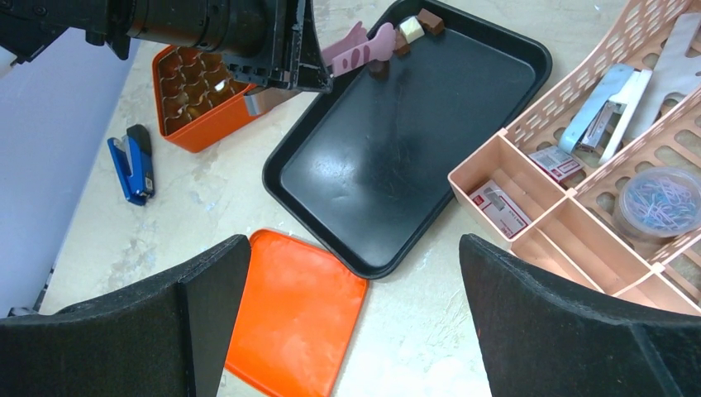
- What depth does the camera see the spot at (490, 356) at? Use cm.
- Roughly 11.5 cm from the viewpoint.
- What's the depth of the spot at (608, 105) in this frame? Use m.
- 0.361 m.
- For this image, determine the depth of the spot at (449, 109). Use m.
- It's about 0.453 m away.
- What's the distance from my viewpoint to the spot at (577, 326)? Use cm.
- That's 7.0 cm.
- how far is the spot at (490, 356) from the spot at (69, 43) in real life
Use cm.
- Estimated: 89.5 cm.
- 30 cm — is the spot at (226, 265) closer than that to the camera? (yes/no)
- yes
